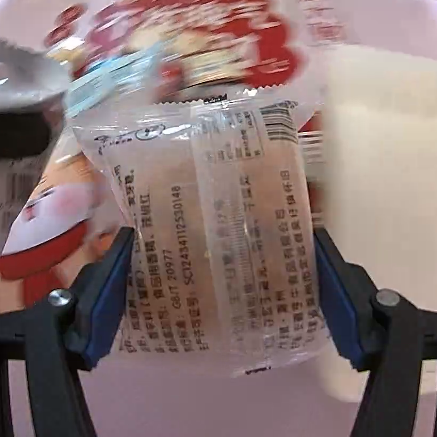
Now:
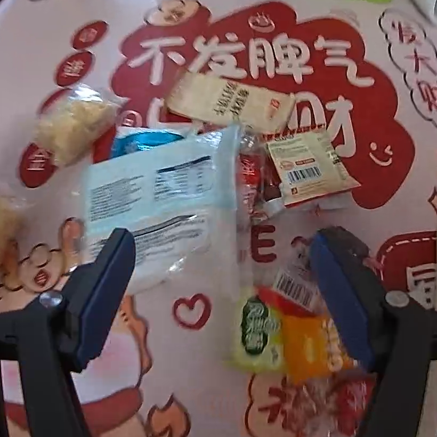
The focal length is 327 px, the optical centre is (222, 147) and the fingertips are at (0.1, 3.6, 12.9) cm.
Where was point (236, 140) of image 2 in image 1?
[162, 55]
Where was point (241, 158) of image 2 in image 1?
[165, 64]
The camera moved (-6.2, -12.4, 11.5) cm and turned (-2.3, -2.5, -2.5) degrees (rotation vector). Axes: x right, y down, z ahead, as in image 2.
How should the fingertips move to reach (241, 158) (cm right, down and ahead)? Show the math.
Same point in image 1: (165, 64)
Lens distortion: small
With the camera's turn undone = (165, 64) rotated by (2.3, 2.5, 2.5) degrees = (183, 48)
Parallax in y = 48 - 158 = -110 px
Pixels from centre = 48 - 147 = -99 px
Depth = (focal length · move down - pixels from centre · move ahead) / parallax = (327 · (-12.4) - (-99) · 11.5) / (-110) = (-4054.8 - (-1138.5)) / (-110) = -2916.3 / (-110) = 26.5 cm
Right of the camera = (x - centre x) · depth / focal length = (241 - 222) · 26.5 / 327 = 1.5 cm
Down from the camera = (y - centre y) · depth / focal length = (158 - 147) · 26.5 / 327 = 0.9 cm
Offset = (right, down, depth) - fingertips = (1.5, 0.9, 26.5) - (0.1, 3.6, 12.9) = (1.4, -2.7, 13.6) cm
Is that point where the fingertips would close? no
